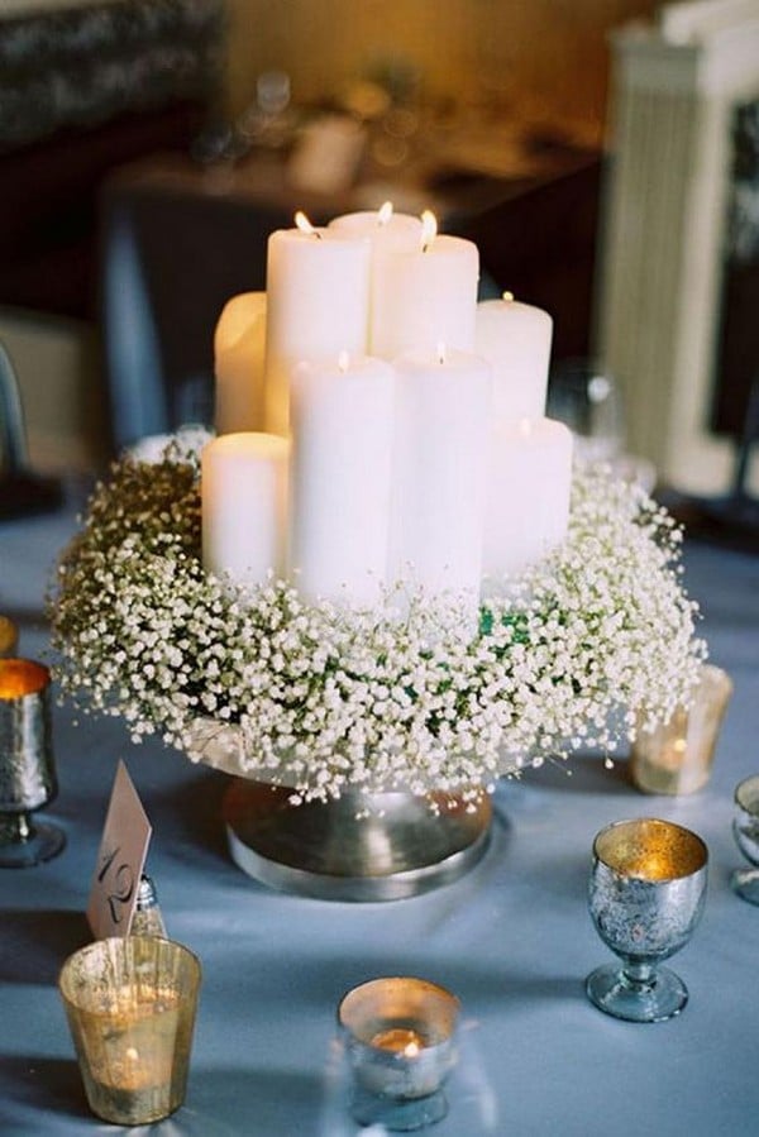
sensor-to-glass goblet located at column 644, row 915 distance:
1.59 metres
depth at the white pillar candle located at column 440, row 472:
1.64 metres
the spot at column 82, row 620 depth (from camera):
1.71 metres
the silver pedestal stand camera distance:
1.76 metres
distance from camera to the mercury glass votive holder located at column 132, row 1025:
1.48 metres
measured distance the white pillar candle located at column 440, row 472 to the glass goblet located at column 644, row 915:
0.30 metres
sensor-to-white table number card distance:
1.65 metres
